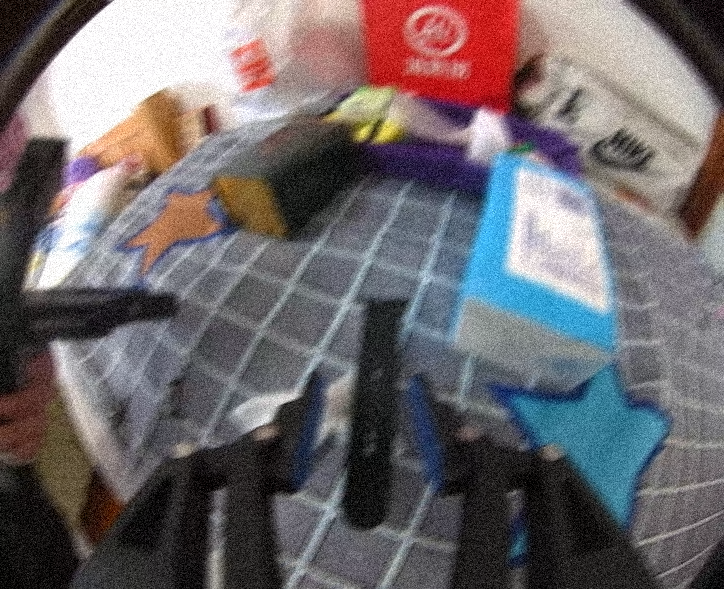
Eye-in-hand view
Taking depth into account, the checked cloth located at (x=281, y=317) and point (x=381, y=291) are 0.07 m apart.
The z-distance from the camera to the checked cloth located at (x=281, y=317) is 0.18 m.
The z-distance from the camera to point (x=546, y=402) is 0.13 m.
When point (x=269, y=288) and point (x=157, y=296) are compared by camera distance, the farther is point (x=269, y=288).
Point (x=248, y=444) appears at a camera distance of 0.07 m.
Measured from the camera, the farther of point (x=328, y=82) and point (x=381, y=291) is point (x=328, y=82).
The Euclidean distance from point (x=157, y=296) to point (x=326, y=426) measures 0.14 m.
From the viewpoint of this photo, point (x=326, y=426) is 0.14 m away.
